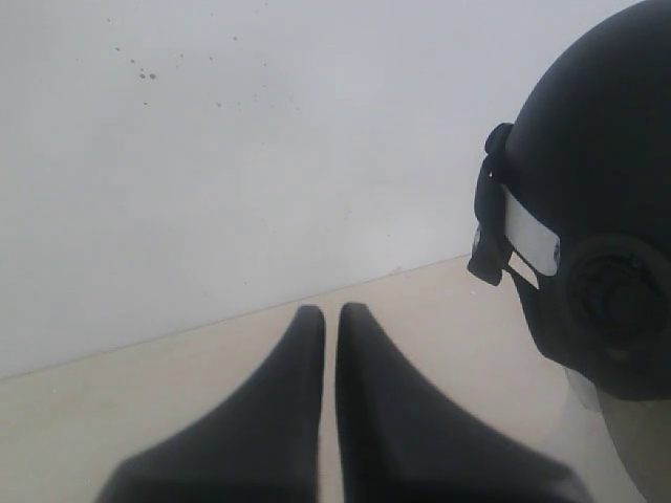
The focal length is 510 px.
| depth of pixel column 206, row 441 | 0.06m |
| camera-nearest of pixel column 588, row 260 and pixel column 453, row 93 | Pixel column 588, row 260 |
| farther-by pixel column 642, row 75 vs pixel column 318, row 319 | 0.09m |
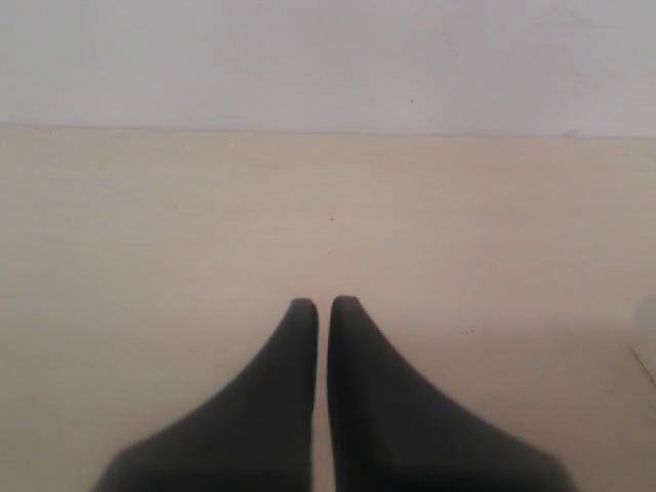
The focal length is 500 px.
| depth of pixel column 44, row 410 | 0.32m |
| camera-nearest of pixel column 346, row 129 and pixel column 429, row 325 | Pixel column 429, row 325 |
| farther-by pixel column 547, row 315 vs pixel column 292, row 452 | 0.35m |
